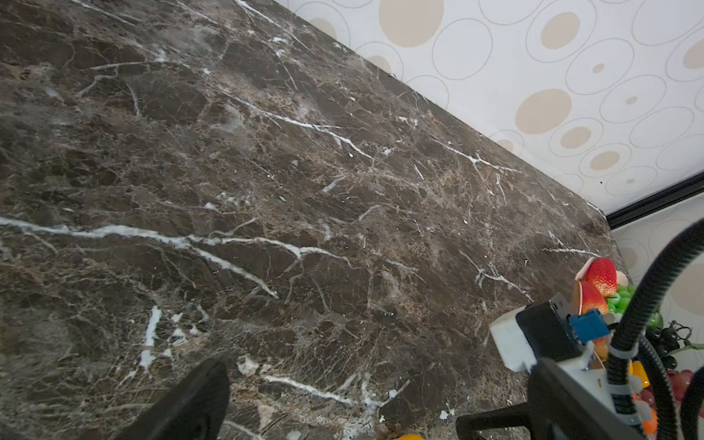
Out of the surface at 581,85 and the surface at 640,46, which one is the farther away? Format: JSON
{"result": "surface at 581,85"}
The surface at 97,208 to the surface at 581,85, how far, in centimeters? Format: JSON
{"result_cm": 73.0}
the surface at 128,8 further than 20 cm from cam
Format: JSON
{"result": true}
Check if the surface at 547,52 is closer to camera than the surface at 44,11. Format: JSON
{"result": false}
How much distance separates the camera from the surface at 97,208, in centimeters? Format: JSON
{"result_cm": 25.8}
